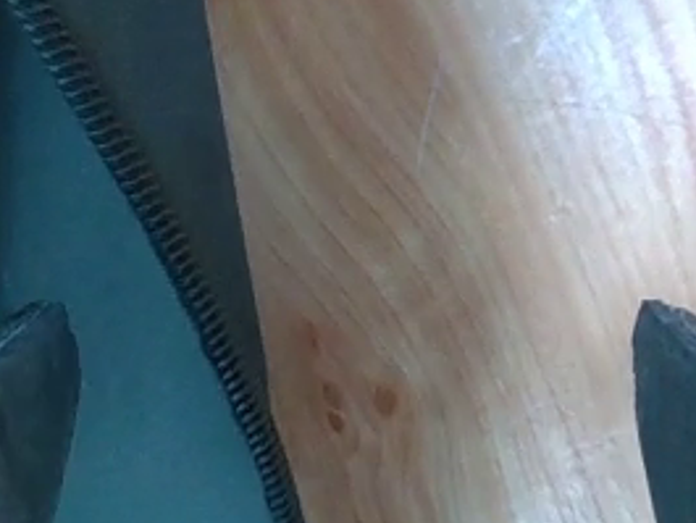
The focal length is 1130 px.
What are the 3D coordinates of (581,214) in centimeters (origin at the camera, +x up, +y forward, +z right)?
(0.8, 19.2, 4.0)

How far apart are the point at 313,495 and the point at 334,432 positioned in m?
0.014

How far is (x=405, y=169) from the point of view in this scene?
0.204 m

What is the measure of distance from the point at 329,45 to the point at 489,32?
0.031 m

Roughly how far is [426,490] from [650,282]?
0.057 m

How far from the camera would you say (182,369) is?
8.75 inches

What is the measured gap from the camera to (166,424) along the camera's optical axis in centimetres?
22.4

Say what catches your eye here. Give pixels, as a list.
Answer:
- black toothed zipper (119, 172)

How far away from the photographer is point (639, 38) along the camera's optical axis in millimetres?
184

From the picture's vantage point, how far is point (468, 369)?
20.4 cm

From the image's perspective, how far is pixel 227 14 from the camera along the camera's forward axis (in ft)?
0.704

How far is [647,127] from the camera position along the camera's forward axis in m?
0.185

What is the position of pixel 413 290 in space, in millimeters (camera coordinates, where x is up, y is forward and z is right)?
(-5, 206, 12)

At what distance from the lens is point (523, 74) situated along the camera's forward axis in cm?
19.3
